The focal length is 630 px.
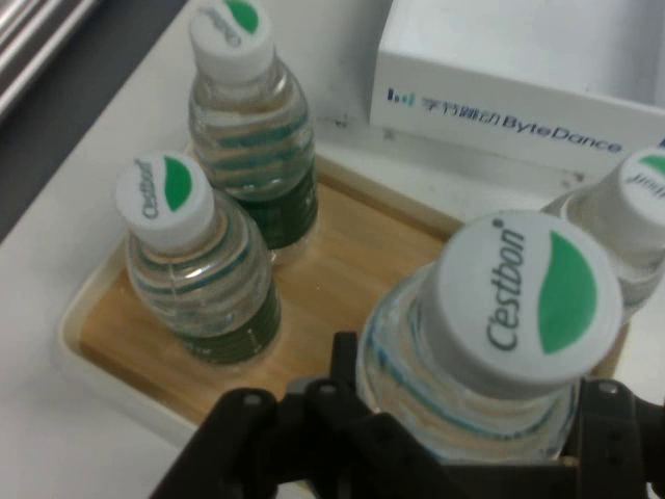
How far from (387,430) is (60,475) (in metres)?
0.319

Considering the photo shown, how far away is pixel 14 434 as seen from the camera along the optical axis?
372 millimetres

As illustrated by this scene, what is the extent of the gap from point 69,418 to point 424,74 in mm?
295

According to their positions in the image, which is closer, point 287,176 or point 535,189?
point 287,176

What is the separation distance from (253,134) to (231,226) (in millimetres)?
47

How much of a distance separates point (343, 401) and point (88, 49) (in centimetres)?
54.0

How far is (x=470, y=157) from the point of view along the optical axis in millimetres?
436

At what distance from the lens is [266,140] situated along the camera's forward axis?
275 mm

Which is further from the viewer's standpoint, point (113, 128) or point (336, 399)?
point (113, 128)

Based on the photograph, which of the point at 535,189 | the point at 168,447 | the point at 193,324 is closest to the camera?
the point at 193,324

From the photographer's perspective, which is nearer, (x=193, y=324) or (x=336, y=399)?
(x=336, y=399)

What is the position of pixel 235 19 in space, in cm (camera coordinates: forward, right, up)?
(23.6, -3.6, 8.6)

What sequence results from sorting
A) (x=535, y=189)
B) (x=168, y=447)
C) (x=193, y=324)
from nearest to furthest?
1. (x=193, y=324)
2. (x=168, y=447)
3. (x=535, y=189)

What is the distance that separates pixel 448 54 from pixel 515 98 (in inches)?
4.32

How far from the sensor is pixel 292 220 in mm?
346

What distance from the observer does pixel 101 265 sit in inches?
15.78

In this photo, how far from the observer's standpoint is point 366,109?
449 millimetres

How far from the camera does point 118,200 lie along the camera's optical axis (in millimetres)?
213

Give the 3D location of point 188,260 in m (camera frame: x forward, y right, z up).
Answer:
(0.238, -0.055, -0.004)

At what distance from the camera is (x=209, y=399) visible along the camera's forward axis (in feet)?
1.234

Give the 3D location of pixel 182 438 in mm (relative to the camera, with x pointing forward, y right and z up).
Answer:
(371, -88, -111)

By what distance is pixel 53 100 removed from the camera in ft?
1.826

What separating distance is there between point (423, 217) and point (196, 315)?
7.67 inches
